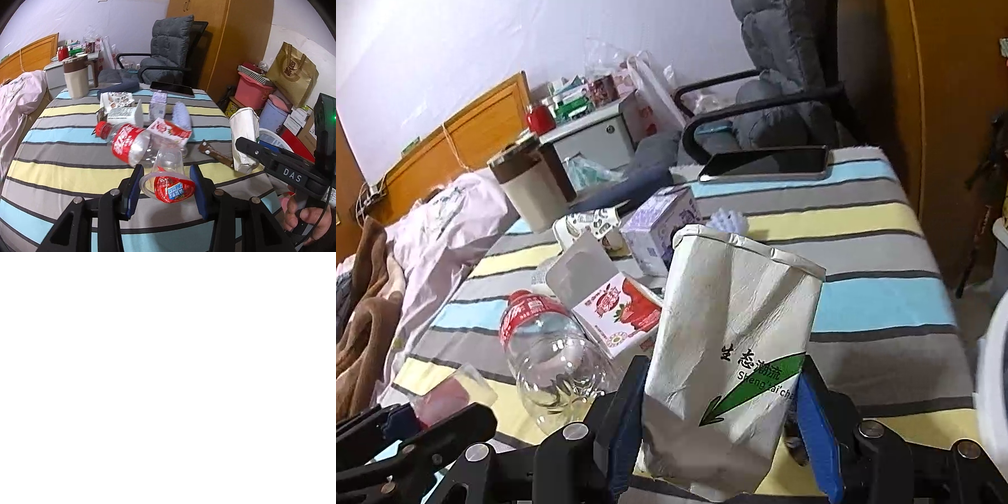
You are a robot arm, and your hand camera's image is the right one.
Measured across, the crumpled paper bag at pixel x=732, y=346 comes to 4.5 centimeters.
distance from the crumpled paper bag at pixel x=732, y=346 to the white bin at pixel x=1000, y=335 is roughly 17.4 centimeters
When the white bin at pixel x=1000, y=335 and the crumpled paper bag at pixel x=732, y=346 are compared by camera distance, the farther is the white bin.
